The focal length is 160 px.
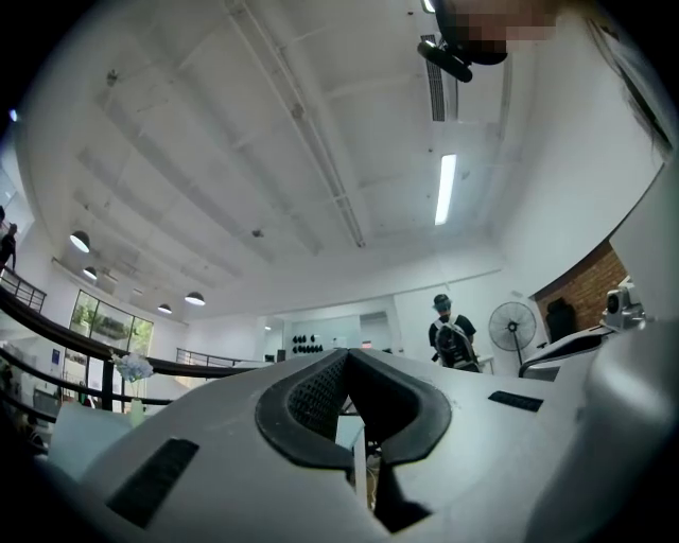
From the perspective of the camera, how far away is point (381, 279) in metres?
3.341

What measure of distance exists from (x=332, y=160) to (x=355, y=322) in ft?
14.384

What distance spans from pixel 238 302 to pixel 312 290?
2.630 metres

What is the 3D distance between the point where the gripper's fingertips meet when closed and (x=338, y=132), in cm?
243.2

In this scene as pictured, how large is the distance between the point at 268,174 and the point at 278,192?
1.229ft

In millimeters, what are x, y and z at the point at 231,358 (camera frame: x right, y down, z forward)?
(-3338, 2636, 3884)

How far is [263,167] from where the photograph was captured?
213.9 centimetres

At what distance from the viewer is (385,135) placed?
174.2cm

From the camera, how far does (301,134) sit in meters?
1.615

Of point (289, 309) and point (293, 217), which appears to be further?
point (289, 309)

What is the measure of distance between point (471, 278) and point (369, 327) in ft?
11.229

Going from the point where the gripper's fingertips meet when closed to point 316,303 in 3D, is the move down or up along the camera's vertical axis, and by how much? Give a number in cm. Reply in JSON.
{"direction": "down", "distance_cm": 70.2}

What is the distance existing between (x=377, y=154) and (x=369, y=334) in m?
4.913

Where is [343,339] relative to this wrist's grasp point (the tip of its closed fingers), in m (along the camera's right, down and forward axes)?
(-0.017, 2.126, 4.728)

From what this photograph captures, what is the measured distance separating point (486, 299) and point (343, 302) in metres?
2.975

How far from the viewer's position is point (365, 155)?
6.520ft

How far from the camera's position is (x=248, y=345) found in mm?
3987

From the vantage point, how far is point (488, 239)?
285.5 centimetres

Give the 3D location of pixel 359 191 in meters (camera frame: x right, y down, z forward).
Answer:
(0.254, -1.301, 2.452)

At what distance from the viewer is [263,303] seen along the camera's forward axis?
409.3cm

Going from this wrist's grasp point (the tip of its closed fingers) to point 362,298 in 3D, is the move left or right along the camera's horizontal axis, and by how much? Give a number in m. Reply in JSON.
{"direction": "right", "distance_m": 0.390}

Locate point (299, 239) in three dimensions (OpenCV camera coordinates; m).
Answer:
(-0.960, -0.703, 3.418)

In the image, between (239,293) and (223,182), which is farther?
(239,293)

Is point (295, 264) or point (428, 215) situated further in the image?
point (295, 264)

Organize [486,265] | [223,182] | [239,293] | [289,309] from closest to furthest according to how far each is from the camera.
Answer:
[223,182] < [486,265] < [289,309] < [239,293]

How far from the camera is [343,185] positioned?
7.656ft

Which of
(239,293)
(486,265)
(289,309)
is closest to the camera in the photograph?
(486,265)
